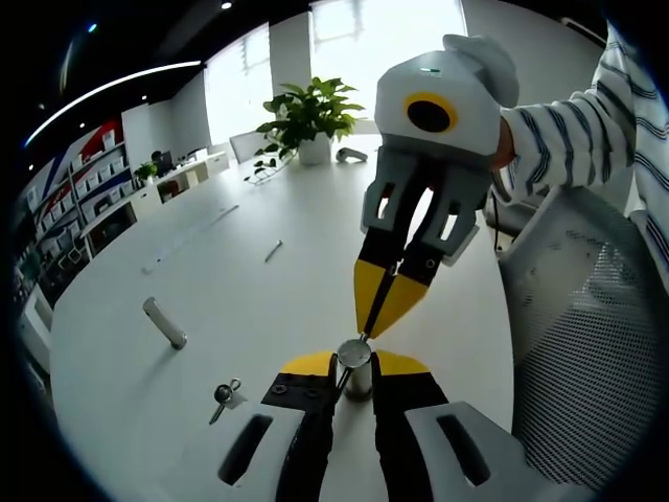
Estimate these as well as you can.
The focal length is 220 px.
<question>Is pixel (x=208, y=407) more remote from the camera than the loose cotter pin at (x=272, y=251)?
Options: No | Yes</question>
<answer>No</answer>
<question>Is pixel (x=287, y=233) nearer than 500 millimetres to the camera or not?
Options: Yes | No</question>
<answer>Yes</answer>
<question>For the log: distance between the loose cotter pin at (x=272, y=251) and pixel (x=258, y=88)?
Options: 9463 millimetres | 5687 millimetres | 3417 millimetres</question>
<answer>3417 millimetres</answer>
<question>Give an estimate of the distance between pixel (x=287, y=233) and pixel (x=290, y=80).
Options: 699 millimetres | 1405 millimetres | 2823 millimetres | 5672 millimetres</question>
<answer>2823 millimetres</answer>
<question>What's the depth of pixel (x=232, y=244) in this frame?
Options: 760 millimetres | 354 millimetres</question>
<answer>354 millimetres</answer>
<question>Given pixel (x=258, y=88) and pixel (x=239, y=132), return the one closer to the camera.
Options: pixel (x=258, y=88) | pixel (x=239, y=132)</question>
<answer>pixel (x=258, y=88)</answer>
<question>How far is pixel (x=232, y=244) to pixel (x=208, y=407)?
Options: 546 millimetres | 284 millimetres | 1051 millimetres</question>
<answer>284 millimetres</answer>
